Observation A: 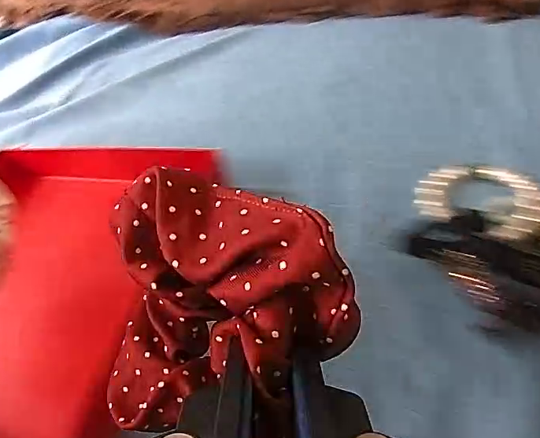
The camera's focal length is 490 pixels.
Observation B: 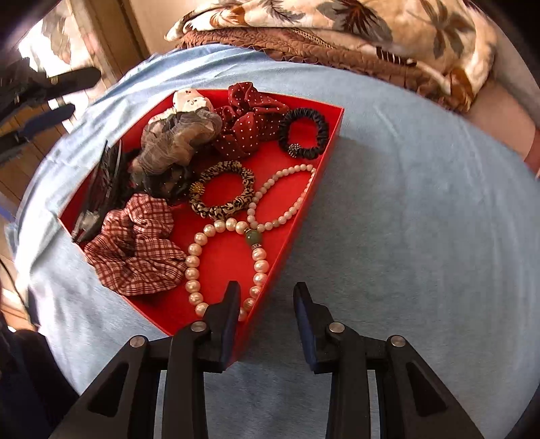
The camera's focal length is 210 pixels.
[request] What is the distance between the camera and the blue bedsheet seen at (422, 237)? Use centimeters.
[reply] 14.2
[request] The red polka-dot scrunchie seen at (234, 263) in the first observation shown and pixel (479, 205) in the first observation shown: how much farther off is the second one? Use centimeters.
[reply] 16.2
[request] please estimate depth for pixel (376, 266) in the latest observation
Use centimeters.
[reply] 13.5
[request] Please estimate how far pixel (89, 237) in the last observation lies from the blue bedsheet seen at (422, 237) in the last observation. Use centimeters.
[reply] 27.9
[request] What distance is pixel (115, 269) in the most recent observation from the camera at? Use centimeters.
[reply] 10.6
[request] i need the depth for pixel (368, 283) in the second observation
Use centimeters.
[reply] 13.0
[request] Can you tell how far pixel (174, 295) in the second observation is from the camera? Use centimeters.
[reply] 13.1
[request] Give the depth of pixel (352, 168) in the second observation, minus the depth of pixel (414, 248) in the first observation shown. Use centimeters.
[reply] -7.4
